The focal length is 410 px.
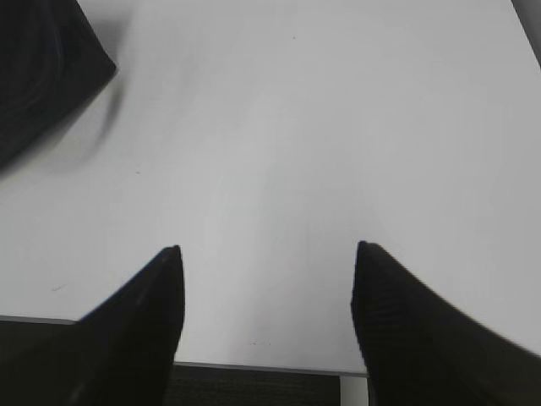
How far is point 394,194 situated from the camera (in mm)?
395

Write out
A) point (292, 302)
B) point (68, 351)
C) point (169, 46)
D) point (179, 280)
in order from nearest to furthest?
point (68, 351) < point (179, 280) < point (292, 302) < point (169, 46)

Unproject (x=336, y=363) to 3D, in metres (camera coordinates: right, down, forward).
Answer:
(0.048, 0.133, 0.316)

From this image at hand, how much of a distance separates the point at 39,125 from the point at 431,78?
416 millimetres

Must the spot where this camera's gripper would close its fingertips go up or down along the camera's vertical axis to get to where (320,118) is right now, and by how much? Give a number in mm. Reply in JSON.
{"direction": "up", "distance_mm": 99}

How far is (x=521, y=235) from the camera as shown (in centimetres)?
37.4

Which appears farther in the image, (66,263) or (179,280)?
(66,263)

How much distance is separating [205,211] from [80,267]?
0.114 meters

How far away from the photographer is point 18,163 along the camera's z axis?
0.408 m

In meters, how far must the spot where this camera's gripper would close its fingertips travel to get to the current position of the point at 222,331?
0.227

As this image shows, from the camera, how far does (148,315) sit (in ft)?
0.290

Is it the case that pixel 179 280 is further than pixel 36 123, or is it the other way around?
pixel 36 123

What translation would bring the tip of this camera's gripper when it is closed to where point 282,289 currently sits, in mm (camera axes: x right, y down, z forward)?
(10, 60, 224)

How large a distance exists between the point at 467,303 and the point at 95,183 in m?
0.347

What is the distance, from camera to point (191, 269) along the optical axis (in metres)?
0.354

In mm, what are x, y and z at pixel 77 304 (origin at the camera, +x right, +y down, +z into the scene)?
(-157, 95, 337)

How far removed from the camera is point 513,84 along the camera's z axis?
47.4 centimetres

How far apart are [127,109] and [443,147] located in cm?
33.3

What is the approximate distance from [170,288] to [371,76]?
16.80 inches

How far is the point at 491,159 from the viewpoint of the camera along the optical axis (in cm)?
41.8

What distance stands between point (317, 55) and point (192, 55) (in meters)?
0.148

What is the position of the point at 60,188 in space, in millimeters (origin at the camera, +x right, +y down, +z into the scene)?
(-200, 1, 395)

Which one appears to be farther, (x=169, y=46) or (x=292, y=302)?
(x=169, y=46)

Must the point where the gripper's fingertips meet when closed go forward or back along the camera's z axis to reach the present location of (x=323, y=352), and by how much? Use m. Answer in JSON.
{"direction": "forward", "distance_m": 0.199}

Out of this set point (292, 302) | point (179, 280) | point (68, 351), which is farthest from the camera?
point (292, 302)

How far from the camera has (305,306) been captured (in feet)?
1.109

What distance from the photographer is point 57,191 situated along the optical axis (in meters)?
0.392
